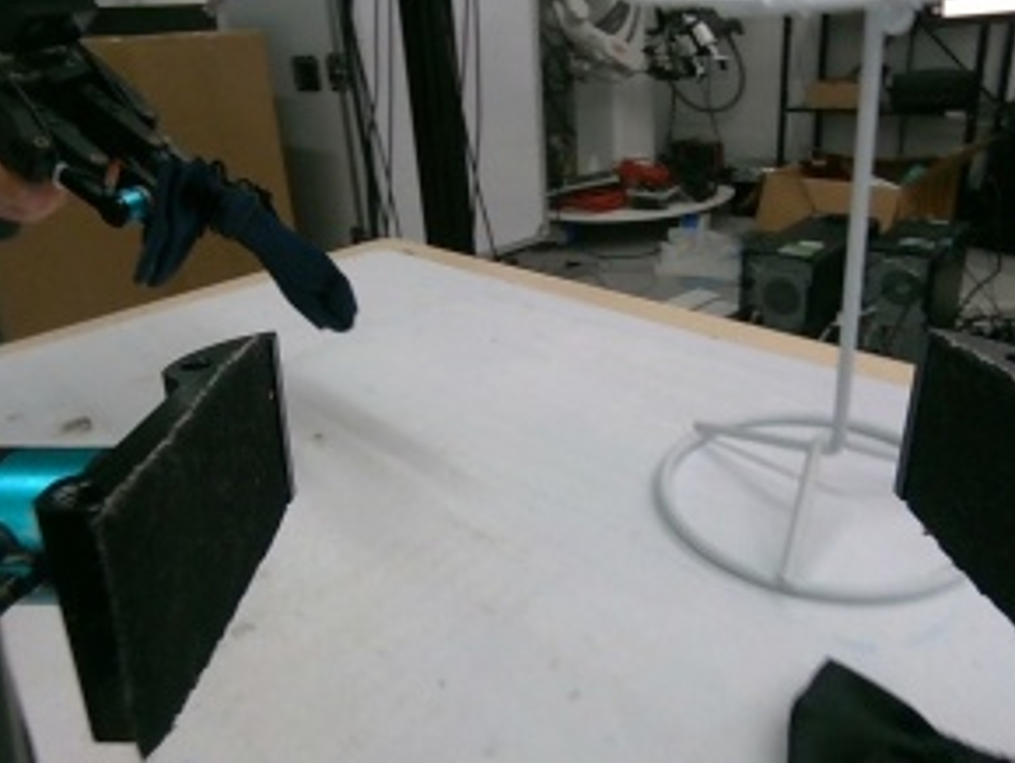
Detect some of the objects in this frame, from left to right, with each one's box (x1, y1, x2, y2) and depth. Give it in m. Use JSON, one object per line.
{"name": "black cloth", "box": [136, 158, 357, 332], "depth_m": 0.332}
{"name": "cardboard box", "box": [756, 144, 987, 231], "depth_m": 2.356}
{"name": "cardboard box", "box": [805, 80, 861, 108], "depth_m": 2.961}

